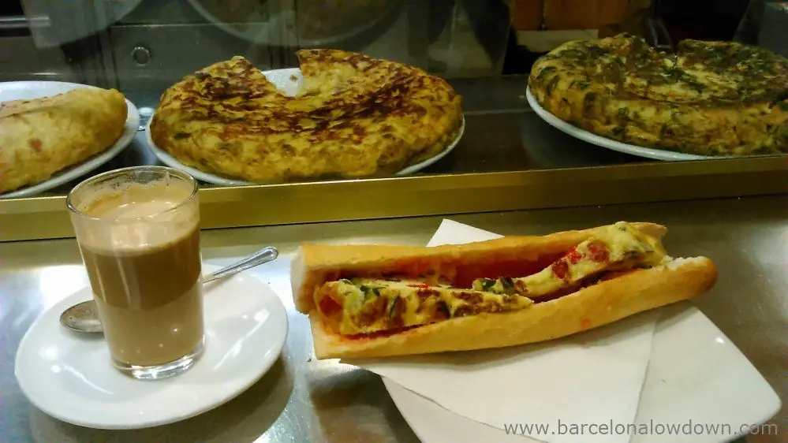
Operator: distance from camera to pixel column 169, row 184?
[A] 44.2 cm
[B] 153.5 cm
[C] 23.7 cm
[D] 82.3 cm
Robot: A
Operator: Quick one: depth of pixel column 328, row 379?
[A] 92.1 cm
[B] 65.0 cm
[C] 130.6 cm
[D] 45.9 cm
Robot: D
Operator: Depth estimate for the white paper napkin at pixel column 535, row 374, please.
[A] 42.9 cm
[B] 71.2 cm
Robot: A
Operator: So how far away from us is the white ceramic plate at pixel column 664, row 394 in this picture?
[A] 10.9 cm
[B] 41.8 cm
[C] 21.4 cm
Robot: B
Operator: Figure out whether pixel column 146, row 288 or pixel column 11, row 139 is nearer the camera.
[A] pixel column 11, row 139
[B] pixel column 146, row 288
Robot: B
